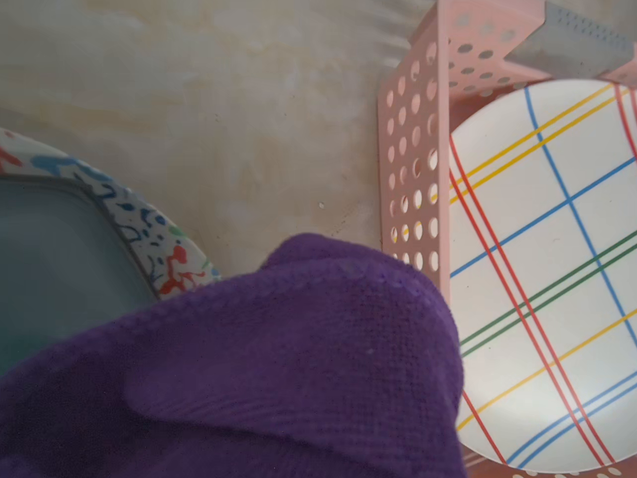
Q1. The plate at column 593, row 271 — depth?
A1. 199 mm

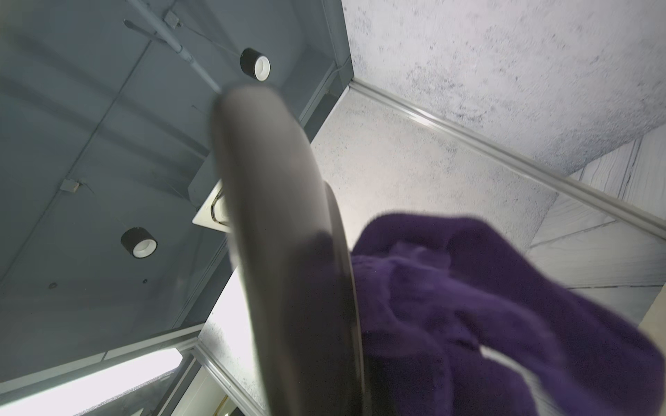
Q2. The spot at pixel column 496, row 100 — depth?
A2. 530 mm

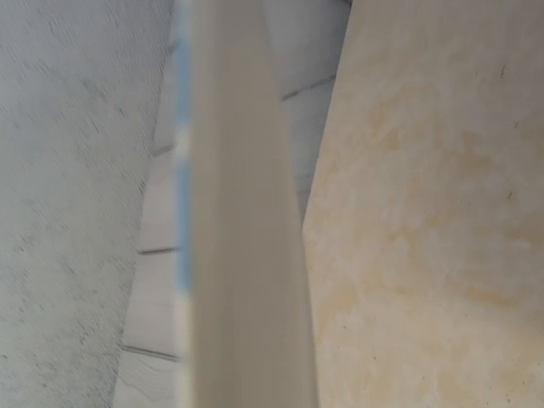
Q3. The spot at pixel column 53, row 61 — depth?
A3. 501 mm

